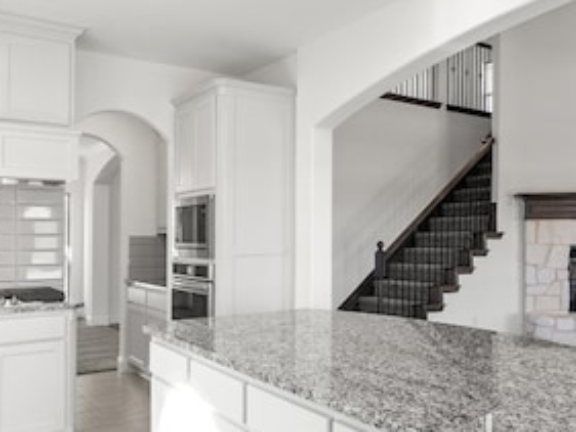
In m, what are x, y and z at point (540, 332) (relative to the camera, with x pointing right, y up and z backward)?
(2.76, -1.28, -6.62)

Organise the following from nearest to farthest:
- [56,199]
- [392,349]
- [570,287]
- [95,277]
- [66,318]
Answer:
[392,349], [66,318], [56,199], [570,287], [95,277]

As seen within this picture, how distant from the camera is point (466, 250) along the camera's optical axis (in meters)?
6.94

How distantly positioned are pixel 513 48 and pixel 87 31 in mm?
4857

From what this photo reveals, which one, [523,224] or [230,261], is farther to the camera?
[523,224]

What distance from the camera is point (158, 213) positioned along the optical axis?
8.10 metres

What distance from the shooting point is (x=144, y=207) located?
8.06 meters

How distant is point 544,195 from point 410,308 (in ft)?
6.50

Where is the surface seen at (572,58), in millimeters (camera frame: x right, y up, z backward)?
(3217, 1749, -7137)

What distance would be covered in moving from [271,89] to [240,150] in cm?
54

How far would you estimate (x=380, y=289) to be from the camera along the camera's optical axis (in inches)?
273

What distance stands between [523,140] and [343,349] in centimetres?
570

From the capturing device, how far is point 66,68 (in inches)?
172

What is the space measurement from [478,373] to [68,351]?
9.58 feet

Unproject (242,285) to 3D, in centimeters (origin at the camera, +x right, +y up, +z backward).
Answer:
(-33, -54, -477)

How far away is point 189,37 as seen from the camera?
4.77 metres

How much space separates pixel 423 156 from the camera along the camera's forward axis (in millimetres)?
7933

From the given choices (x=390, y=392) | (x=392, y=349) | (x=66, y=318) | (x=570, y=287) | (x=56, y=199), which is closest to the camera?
(x=390, y=392)

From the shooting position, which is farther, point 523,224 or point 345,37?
point 523,224

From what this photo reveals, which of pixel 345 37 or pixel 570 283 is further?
pixel 570 283

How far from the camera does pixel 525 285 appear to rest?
692 cm

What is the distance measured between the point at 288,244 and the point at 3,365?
2.19 metres

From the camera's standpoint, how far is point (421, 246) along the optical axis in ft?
24.7
